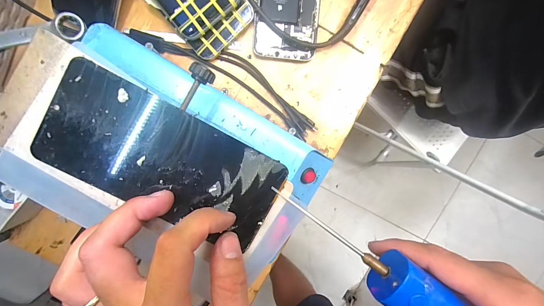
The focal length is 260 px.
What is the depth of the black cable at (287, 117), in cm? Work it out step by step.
Edges: (129, 29), (305, 134)
Real size ≈ 23.0 cm
Size in pixels = sqrt((305 - 129)^2 + (134 - 29)^2) = 205 px
Depth = focal length * real size / size in pixels = 260 * 23.0 / 205 = 29.2 cm
